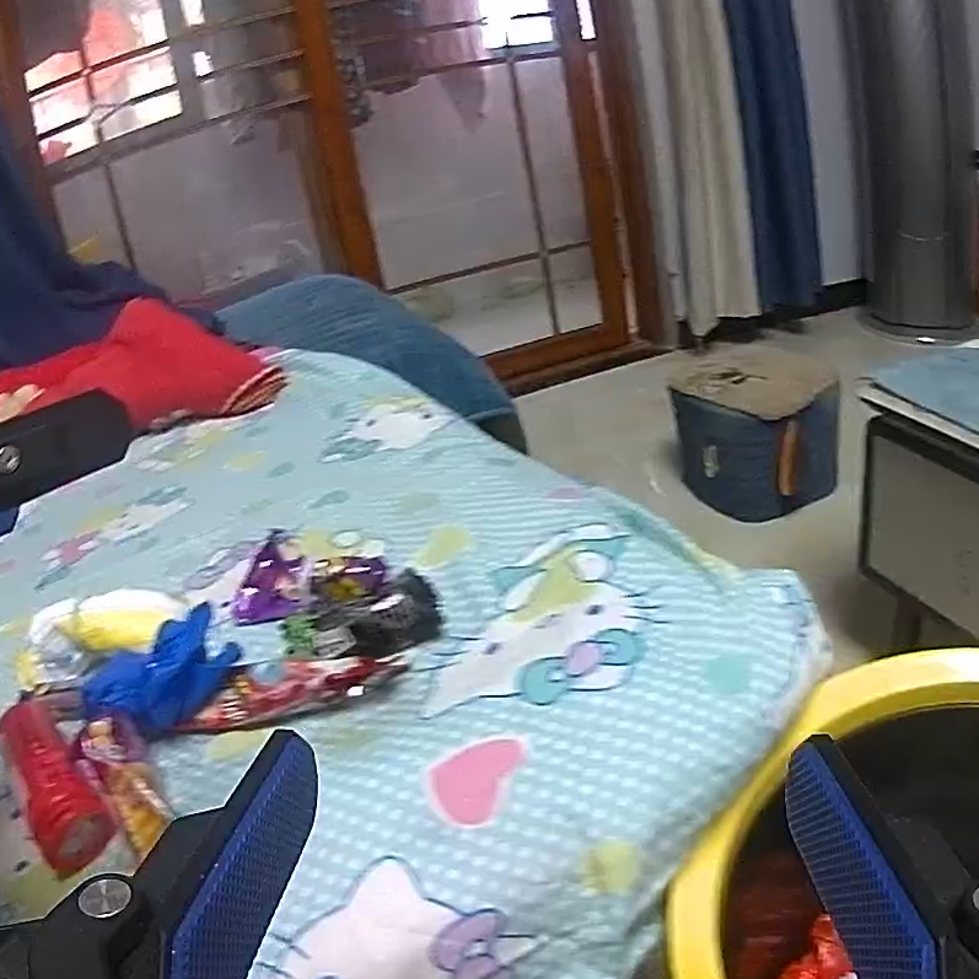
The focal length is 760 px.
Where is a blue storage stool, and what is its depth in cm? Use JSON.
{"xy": [752, 409], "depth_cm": 127.6}
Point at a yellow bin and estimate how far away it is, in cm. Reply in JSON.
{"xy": [923, 681], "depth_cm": 33.0}
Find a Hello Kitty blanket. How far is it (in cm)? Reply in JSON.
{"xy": [512, 802], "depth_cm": 23.8}
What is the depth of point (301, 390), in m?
0.628
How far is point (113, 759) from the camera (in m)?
0.243
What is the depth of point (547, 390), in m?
2.137
